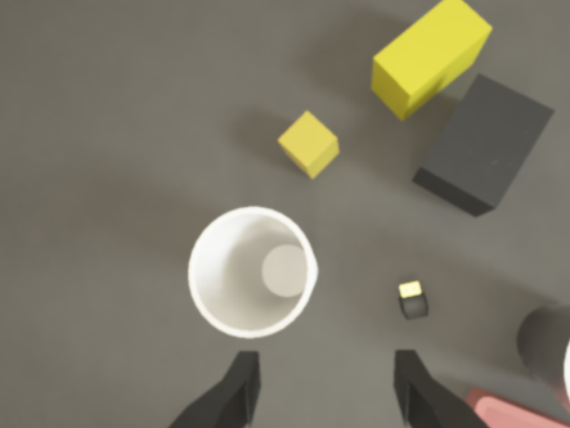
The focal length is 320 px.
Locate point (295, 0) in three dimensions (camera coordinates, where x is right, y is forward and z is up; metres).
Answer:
(0.013, 0.310, 0.199)

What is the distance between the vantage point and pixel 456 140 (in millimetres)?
216

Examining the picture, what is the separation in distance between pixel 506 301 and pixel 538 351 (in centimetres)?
5.0

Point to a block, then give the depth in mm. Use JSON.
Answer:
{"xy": [309, 144], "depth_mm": 247}

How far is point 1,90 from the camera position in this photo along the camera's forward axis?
14.39 inches

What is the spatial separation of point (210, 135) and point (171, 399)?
0.746 ft

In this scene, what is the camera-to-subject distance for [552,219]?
225 millimetres

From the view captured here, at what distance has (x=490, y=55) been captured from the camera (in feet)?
0.849

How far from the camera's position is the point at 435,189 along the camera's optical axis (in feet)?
0.785

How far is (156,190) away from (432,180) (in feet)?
0.781

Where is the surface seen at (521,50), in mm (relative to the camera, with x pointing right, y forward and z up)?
(202, 254, 138)

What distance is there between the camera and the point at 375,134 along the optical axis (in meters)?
0.270

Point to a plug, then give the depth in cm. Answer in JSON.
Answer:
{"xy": [413, 301], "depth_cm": 23.2}

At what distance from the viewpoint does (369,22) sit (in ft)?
0.949

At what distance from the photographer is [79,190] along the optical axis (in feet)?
1.066
